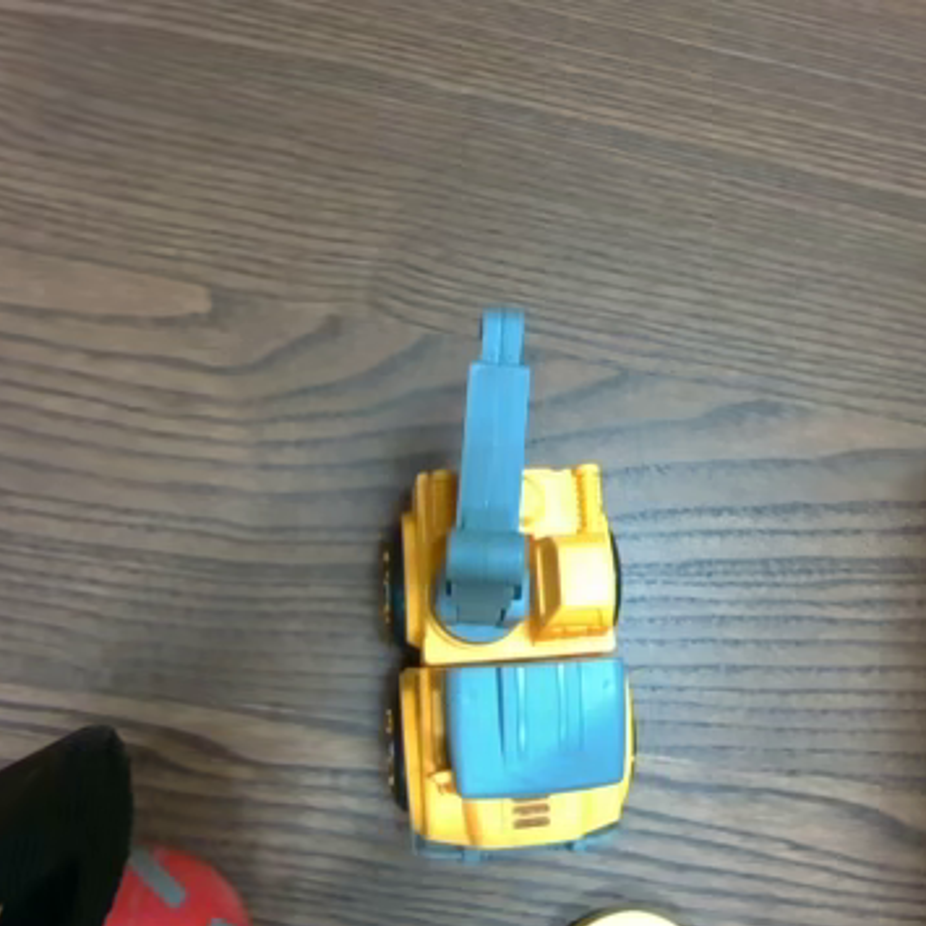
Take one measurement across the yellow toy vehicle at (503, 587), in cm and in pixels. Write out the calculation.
Real size ≈ 12.6 cm
Edges: (490, 311), (517, 845)
Size in the image = √((517 − 490)² + (845 − 311)²) = 535 px
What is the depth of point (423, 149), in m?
0.29
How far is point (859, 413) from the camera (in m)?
0.29
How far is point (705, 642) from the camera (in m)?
0.27
